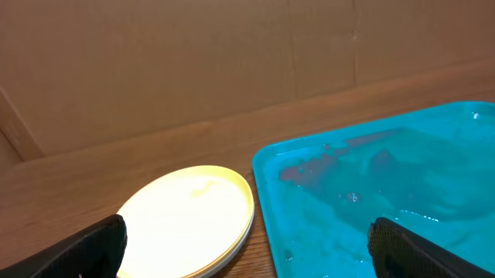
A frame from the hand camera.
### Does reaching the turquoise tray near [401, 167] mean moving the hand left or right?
Right.

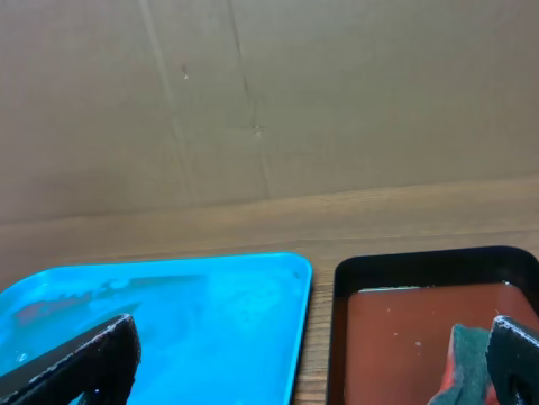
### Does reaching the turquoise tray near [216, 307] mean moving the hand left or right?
Left.

